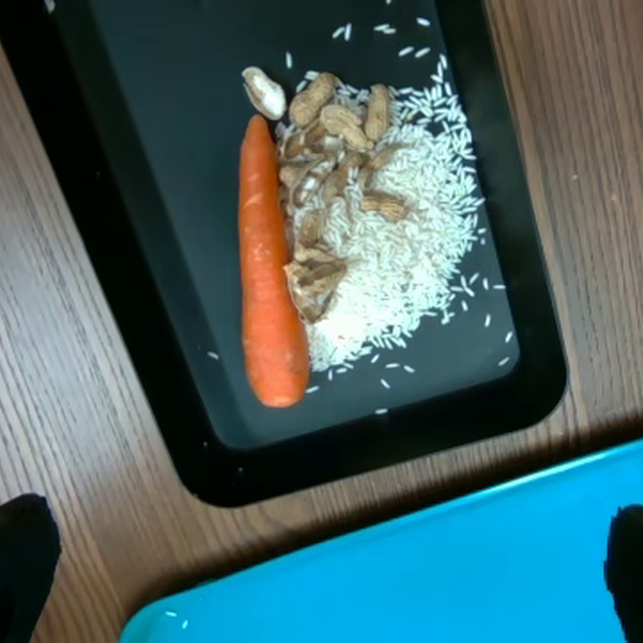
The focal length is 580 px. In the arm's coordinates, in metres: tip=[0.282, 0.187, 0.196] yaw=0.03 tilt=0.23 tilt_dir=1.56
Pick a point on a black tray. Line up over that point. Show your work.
Black tray: pixel (127, 65)
Going straight down, the gripper lands at: (330, 310)
Gap right in the picture ≈ -0.094 m
Gap up in the picture ≈ 0.110 m
Picture right, in the arm's axes = (cos(yaw), sin(yaw)) = (cos(0.03), sin(0.03)) = (1.000, 0.030)
Picture up, in the arm's axes = (-sin(yaw), cos(yaw)) = (-0.030, 1.000)
Move = gap right × picture right + gap up × picture up = -0.094 × (1.000, 0.030) + 0.110 × (-0.030, 1.000) = (-0.097, 0.107) m
Goal = tip + move = (0.282, 0.187) + (-0.097, 0.107) = (0.185, 0.294) m
Distance to move = √((-0.097)² + 0.107²) = 0.144 m
Lined up to begin with (within 0.02 m)? 0.144 ≥ 0.02, so no
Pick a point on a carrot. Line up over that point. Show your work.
Carrot: pixel (274, 338)
Going straight down, the gripper lands at: (330, 310)
Gap right in the picture ≈ -0.025 m
Gap up in the picture ≈ -0.013 m
Picture right, in the arm's axes = (cos(yaw), sin(yaw)) = (cos(0.03), sin(0.03)) = (1.000, 0.030)
Picture up, in the arm's axes = (-sin(yaw), cos(yaw)) = (-0.030, 1.000)
Move = gap right × picture right + gap up × picture up = -0.025 × (1.000, 0.030) + (-0.013) × (-0.030, 1.000) = (-0.025, -0.014) m
Goal = tip + move = (0.282, 0.187) + (-0.025, -0.014) = (0.257, 0.173) m
Distance to move = √((-0.025)² + (-0.014)²) = 0.029 m
Lined up to begin with (within 0.02 m)? 0.029 ≥ 0.02, so no
